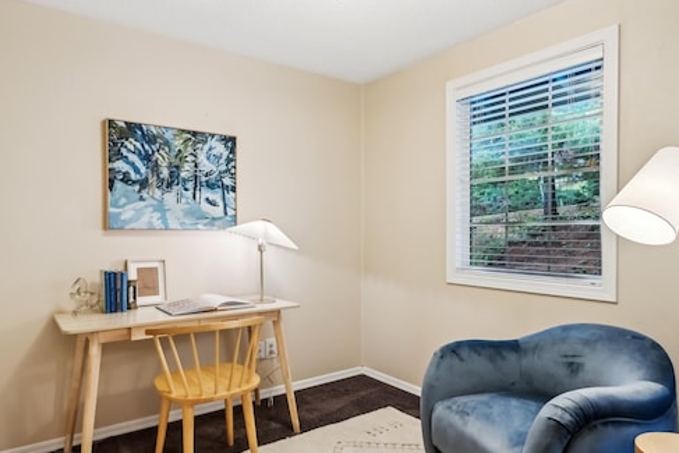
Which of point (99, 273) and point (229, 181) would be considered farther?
point (229, 181)

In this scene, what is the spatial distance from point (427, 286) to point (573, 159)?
1267mm

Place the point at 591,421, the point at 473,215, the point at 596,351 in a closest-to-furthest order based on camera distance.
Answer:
the point at 591,421
the point at 596,351
the point at 473,215

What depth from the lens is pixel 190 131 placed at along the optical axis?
2.91m

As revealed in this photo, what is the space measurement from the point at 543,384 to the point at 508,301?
0.73 meters

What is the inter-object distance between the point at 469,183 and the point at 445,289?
28.9 inches

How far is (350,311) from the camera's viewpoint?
372 cm

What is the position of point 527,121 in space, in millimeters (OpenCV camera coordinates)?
(1109, -615, 2717)

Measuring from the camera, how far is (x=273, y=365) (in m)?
3.16

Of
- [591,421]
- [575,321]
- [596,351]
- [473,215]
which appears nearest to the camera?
[591,421]

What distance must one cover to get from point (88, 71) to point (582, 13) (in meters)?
2.70

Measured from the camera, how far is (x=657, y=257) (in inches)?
83.6

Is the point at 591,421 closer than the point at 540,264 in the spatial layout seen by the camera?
Yes

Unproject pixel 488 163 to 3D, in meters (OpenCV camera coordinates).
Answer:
(0.95, -0.40, 2.93)

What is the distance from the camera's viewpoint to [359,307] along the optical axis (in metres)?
3.78

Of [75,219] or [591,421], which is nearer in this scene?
[591,421]

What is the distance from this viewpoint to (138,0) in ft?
7.89

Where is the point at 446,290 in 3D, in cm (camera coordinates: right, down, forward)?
(73, 44, 310)

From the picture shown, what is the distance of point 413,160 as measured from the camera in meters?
3.36

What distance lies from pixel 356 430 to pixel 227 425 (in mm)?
744

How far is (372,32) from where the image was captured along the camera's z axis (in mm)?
2807

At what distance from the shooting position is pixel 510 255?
9.21 feet

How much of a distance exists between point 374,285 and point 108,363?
1984 mm
